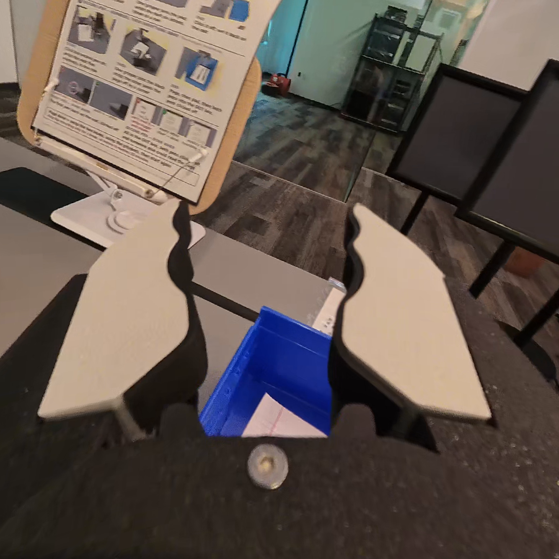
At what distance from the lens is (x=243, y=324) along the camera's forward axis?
1.644 ft

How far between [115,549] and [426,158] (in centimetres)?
101.6

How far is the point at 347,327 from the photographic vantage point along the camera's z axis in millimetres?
78

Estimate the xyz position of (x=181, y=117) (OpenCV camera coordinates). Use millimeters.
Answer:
(-130, -216, 413)

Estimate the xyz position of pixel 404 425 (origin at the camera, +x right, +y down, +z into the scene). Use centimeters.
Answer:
(2.3, 2.6, 6.8)

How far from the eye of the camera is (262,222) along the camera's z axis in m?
2.213

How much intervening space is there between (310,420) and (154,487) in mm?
396

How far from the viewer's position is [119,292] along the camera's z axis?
0.083 metres

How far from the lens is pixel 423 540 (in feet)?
0.158

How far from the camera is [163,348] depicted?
0.071 m

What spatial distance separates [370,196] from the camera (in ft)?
10.464

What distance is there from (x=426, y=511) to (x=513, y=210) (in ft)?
2.529

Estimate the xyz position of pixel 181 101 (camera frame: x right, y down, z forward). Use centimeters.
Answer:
(-13.0, -23.6, 40.8)

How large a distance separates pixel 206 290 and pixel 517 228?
610 millimetres

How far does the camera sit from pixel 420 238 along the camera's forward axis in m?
2.722

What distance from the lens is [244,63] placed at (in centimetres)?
38.2
